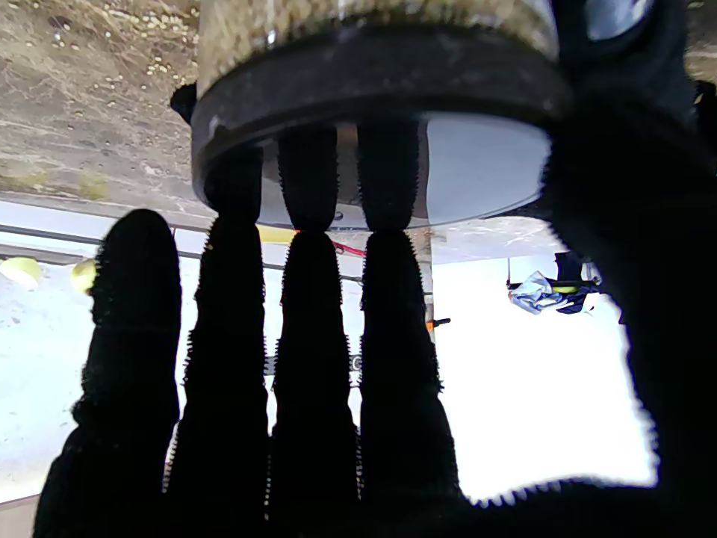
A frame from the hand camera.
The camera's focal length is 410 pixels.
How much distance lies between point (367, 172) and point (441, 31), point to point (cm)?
I get 2.9 cm.
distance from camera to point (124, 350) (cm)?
That's 8.6 cm.
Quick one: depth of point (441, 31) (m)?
Roughly 0.071 m from the viewpoint.
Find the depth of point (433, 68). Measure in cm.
7.0 cm from the camera.
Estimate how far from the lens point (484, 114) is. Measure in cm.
7.2 cm or so.
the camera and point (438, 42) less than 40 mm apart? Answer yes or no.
no
